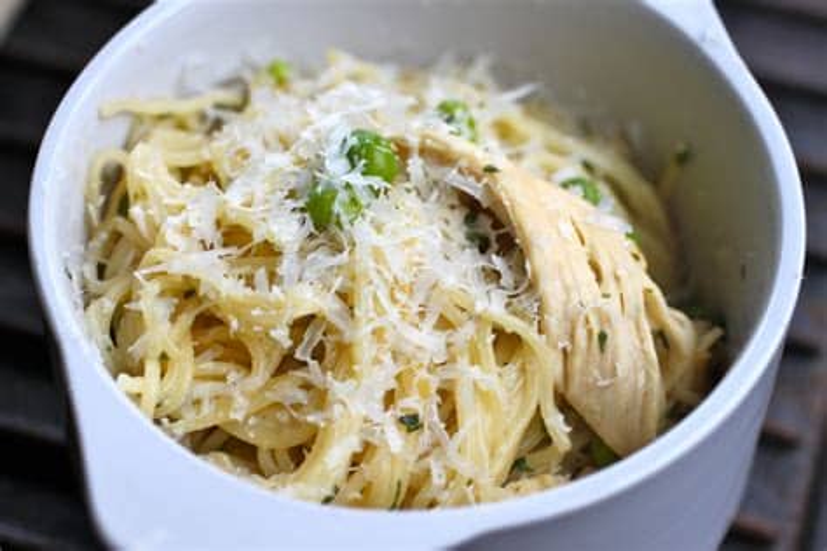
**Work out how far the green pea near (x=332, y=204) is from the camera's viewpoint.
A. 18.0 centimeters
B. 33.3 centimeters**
B. 33.3 centimeters

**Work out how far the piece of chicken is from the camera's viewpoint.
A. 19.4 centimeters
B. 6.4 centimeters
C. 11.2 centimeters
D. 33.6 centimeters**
D. 33.6 centimeters

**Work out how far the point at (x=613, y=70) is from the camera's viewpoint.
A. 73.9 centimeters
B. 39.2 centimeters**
B. 39.2 centimeters

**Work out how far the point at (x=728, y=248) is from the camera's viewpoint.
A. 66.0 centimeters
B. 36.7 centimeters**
B. 36.7 centimeters

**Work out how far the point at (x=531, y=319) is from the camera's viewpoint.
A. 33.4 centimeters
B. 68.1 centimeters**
A. 33.4 centimeters

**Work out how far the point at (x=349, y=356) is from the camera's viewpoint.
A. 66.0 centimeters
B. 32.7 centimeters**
B. 32.7 centimeters

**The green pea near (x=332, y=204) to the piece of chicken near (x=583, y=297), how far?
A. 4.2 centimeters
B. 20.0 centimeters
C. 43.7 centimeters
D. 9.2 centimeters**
A. 4.2 centimeters

